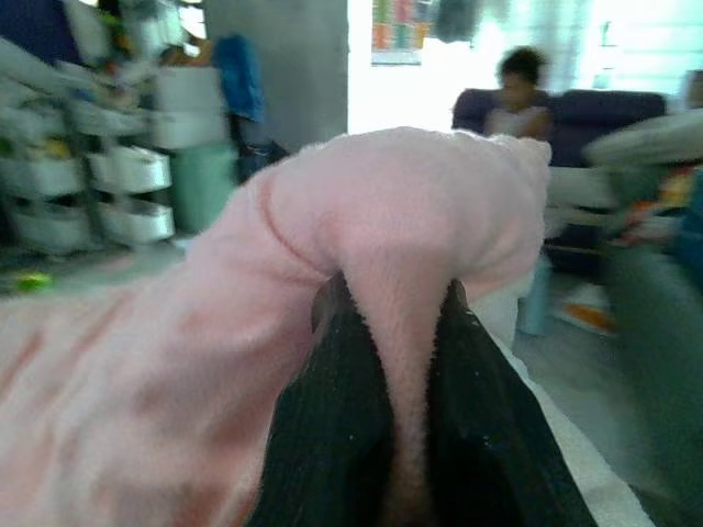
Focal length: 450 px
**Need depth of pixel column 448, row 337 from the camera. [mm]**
The depth is 65 mm.

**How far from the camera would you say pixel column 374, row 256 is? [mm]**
Depth: 75 mm.

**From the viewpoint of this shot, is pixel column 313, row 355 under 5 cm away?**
no

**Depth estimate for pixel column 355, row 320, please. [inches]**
It's about 2.7 in away.

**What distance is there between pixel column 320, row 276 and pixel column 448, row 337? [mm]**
Around 40 mm.

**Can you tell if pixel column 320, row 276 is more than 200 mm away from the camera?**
no

